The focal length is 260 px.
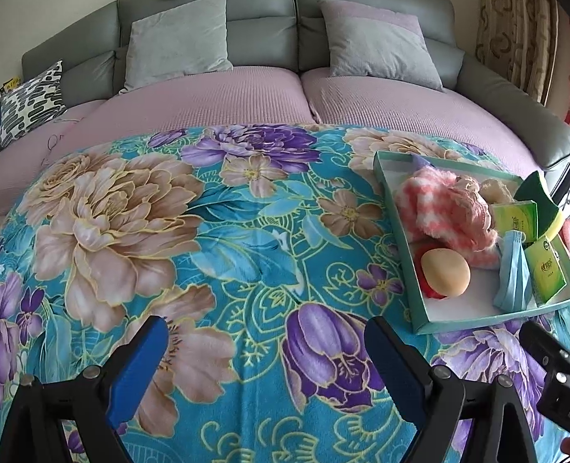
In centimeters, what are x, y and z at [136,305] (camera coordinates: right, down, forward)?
(-13.6, 6.7, 19.9)

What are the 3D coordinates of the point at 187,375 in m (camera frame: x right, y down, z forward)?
(-0.073, 0.109, 0.161)

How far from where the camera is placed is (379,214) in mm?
275

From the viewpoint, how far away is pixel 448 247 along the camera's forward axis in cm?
21.7

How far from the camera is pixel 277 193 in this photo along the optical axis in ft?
0.968

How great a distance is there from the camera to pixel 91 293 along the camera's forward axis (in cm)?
20.3

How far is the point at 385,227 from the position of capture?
0.263 meters

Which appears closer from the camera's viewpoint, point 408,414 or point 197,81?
point 408,414

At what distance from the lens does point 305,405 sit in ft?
0.498

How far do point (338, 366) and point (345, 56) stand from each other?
2.684ft

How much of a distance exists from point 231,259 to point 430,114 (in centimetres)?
58.1

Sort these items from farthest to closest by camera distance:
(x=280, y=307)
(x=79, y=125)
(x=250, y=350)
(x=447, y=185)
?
(x=79, y=125)
(x=447, y=185)
(x=280, y=307)
(x=250, y=350)

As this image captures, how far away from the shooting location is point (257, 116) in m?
0.462

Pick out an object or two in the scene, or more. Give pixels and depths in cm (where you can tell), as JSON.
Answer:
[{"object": "teal-rimmed tray", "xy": [486, 322]}, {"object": "blue face mask", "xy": [513, 274]}, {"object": "grey-and-pink sofa", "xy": [265, 86], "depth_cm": 57.2}, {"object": "pink-and-white cloth", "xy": [445, 211], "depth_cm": 21.2}, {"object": "peach squishy ball", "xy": [446, 272], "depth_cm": 18.4}, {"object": "floral blanket", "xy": [182, 253], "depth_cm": 23.4}]

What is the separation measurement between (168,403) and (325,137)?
39.4 centimetres

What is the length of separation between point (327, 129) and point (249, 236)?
262mm

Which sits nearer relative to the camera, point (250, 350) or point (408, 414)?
point (408, 414)

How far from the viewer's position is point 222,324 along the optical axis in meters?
0.193
